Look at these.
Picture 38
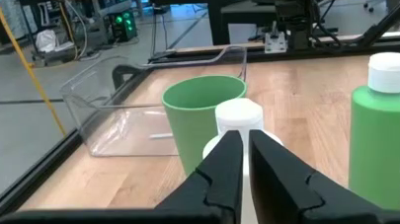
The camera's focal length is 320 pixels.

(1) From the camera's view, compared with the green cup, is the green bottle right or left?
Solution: Right
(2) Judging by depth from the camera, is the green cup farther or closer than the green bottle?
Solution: Farther
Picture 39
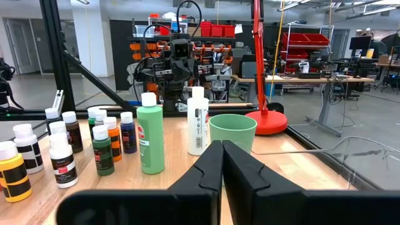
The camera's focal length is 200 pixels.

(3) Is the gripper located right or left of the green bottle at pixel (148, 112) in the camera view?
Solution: Right
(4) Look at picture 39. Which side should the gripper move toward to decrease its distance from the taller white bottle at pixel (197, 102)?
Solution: Left
